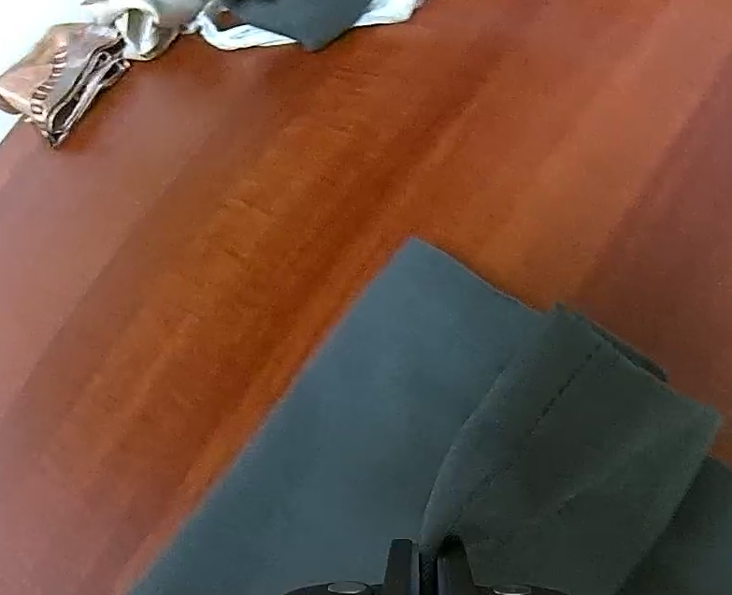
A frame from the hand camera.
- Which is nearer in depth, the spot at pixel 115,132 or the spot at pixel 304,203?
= spot at pixel 304,203
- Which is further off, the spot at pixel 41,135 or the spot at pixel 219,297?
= spot at pixel 41,135
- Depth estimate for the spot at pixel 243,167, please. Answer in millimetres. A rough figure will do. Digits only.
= 437
